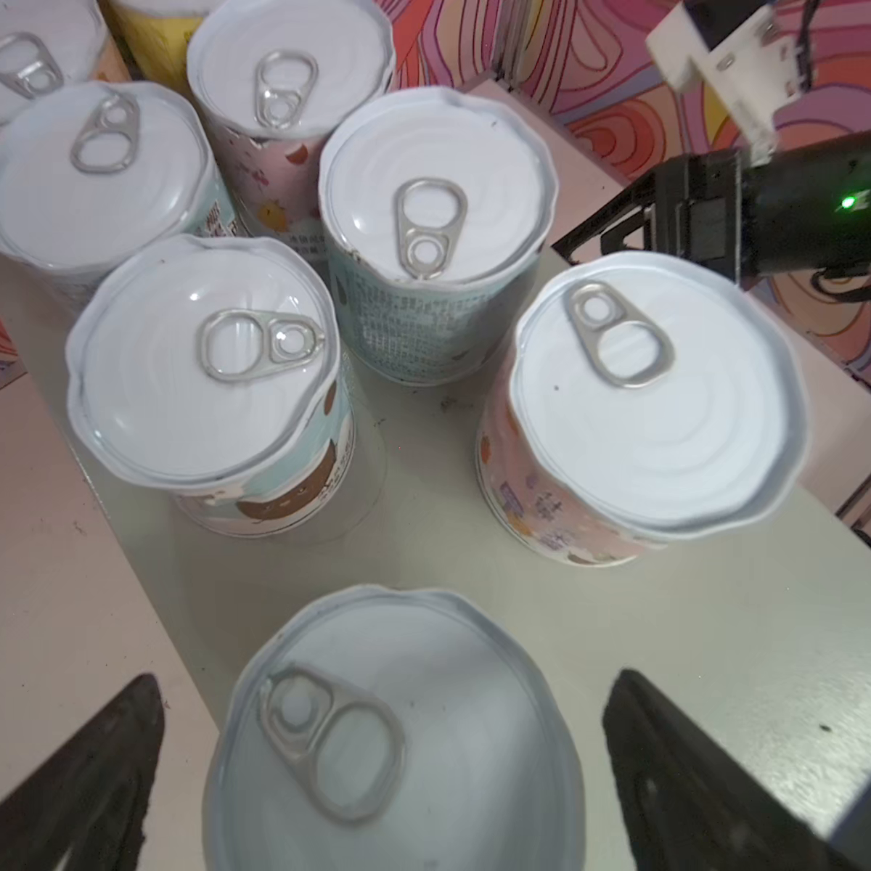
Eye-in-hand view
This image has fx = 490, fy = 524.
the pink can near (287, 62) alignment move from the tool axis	left: 0.031 m, then up: 0.119 m
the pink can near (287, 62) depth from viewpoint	0.174 m
